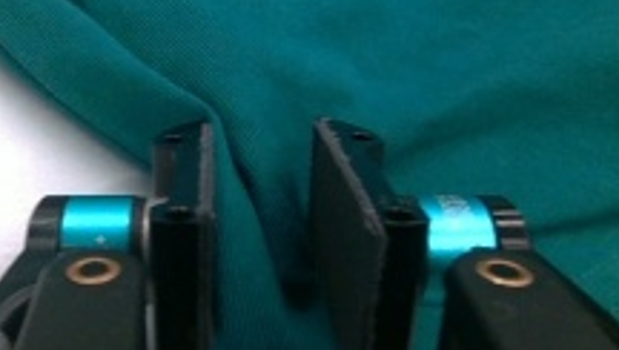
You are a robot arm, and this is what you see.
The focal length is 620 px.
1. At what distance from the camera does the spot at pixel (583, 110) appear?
5.0 in
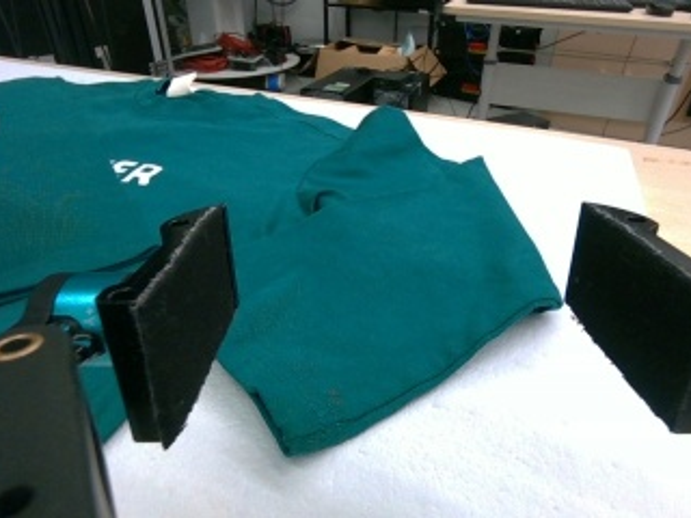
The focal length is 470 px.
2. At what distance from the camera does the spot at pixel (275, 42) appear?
112.7 in
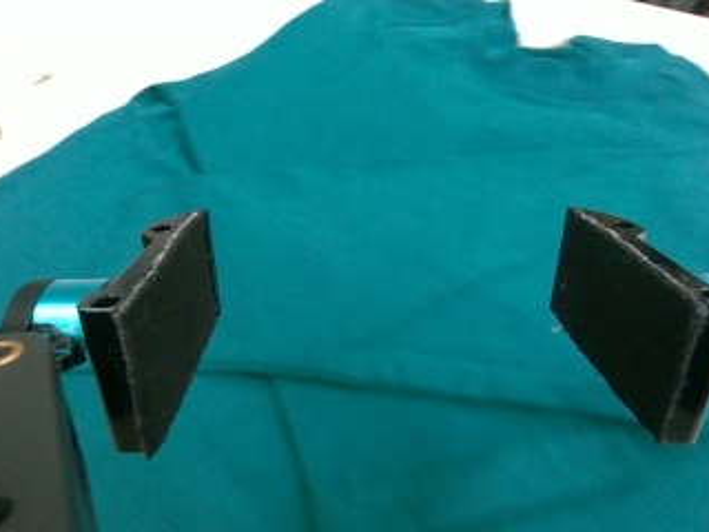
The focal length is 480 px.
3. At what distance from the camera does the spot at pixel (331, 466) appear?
6.2 in
